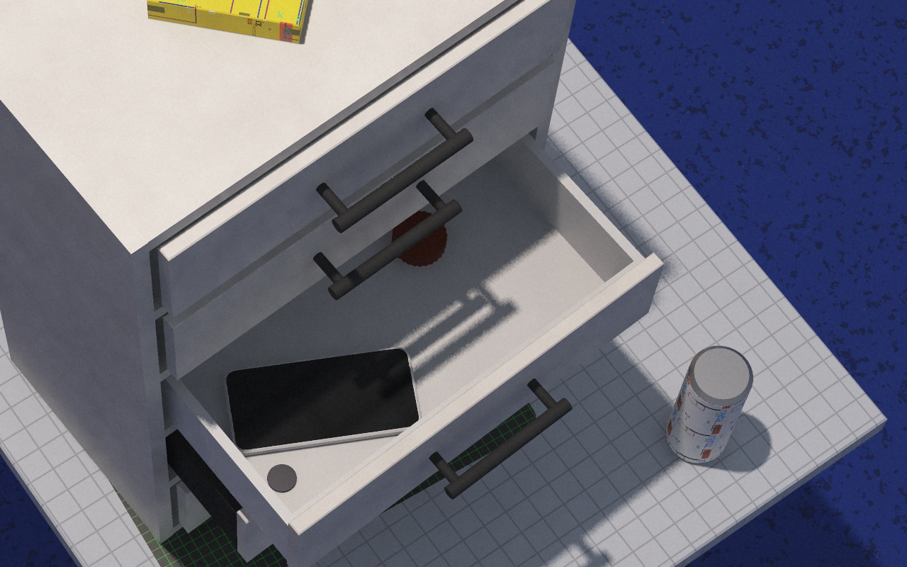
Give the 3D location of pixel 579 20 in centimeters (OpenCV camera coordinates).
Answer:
(15.2, -31.8, 307.1)

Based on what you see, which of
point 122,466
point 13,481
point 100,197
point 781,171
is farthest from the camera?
point 781,171

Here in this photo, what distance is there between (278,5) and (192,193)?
141mm

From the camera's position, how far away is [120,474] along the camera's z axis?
205.7 cm

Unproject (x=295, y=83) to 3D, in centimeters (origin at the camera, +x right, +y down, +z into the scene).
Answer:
(-10.4, -13.1, 166.8)

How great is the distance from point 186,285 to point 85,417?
1.301 feet

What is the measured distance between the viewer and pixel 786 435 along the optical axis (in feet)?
7.131

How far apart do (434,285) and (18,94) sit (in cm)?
42.8

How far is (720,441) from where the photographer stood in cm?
211.5

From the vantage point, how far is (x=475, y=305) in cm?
195.4

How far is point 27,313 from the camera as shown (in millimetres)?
1981

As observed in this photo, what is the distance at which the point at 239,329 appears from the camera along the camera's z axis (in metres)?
1.804

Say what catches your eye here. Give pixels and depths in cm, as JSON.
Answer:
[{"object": "phone", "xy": [321, 400], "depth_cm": 190.2}, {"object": "coin", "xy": [281, 478], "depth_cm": 188.0}]

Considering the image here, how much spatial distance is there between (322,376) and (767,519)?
1.020m

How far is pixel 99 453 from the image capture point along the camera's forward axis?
2.077 meters

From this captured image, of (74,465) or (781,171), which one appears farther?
(781,171)

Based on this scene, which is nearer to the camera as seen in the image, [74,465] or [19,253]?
[19,253]

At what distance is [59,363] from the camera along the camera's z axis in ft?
6.546
